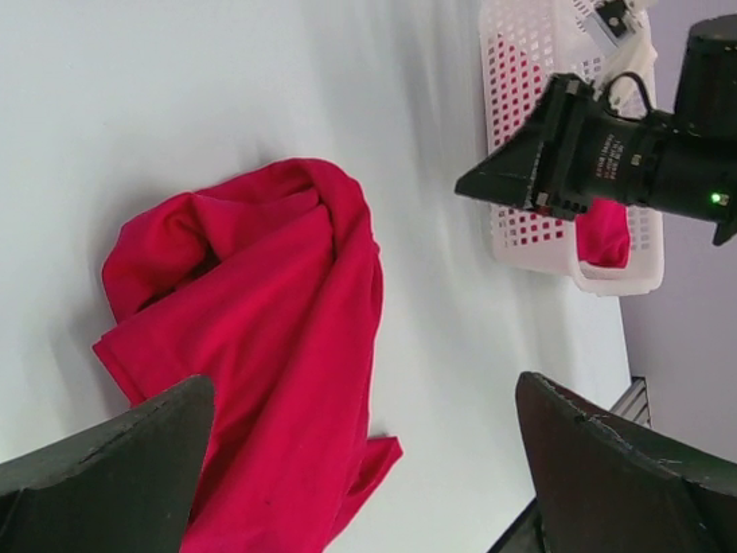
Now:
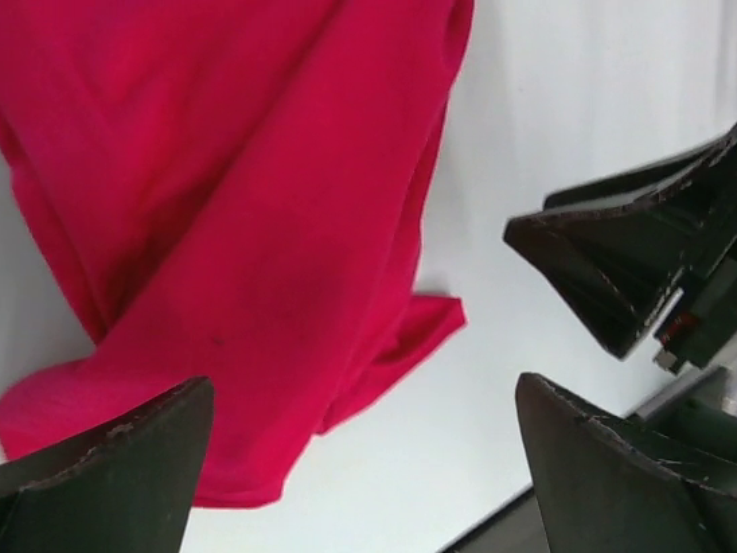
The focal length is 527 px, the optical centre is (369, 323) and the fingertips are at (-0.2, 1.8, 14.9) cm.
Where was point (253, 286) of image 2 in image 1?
[286, 465]
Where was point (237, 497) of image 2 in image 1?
out of view
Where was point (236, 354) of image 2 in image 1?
[278, 507]
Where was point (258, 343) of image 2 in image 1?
[291, 498]
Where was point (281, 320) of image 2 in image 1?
[303, 481]
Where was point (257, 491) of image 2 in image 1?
out of view
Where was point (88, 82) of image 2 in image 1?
[185, 364]
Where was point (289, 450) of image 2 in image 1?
out of view
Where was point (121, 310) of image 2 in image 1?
[207, 492]
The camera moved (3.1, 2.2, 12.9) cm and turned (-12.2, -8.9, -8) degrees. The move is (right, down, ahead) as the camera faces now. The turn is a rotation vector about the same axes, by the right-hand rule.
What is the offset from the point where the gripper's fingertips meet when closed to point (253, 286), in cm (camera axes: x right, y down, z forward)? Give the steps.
In image 1: (286, 465)
Lens distortion: small
Corrected for the turn = (286, 465) rotated by (12.2, 8.9, 8) degrees = (359, 342)
Shift in x = 359 - 253 = 106 px
Pixels from centre = 359 - 369 = -10 px
Depth = (focal length · move right - pixels from centre · move ahead) / shift = (527 · 3.1 - (-10) · 12.9) / 106 = (1633.7 - (-129)) / 106 = 1762.7 / 106 = 16.6 cm
Right of the camera = (x - centre x) · depth / focal length = (253 - 369) · 16.6 / 527 = -3.7 cm
Down from the camera = (y - centre y) · depth / focal length = (286 - 323) · 16.6 / 527 = -1.2 cm
From the fingertips = (right, down, depth) - fingertips = (-3.7, -1.2, 16.6) - (-0.2, 1.8, 14.9) = (-3.5, -3.0, 1.7) cm
Between the fingers? no
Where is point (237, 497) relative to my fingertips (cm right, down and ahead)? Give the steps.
In image 1: out of view, so can't triangulate
Depth ≈ 20.4 cm
Right of the camera = (x - centre x) · depth / focal length = (237 - 369) · 20.4 / 527 = -5.1 cm
Down from the camera = (y - centre y) · depth / focal length = (497 - 323) · 20.4 / 527 = 6.7 cm
From the fingertips = (right, down, depth) - fingertips = (-5.1, 6.7, 20.4) - (-0.2, 1.8, 14.9) = (-4.9, 4.9, 5.5) cm
Between the fingers? no
